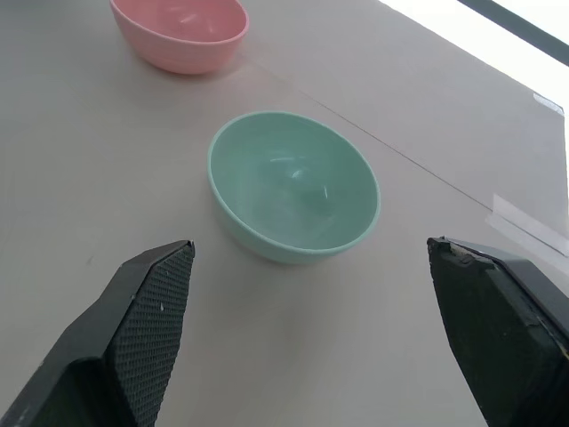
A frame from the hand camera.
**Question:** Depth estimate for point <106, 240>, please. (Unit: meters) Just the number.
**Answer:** 0.240

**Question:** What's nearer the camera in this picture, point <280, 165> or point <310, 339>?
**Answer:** point <310, 339>

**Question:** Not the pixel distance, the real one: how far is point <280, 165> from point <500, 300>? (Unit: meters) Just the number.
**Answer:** 0.244

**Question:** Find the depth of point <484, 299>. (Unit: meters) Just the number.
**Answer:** 0.071

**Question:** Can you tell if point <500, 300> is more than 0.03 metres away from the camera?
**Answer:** yes

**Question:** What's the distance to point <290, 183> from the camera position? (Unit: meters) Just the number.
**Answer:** 0.300

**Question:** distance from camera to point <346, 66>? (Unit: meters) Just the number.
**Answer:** 0.490

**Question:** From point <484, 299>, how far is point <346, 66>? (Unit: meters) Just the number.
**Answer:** 0.477

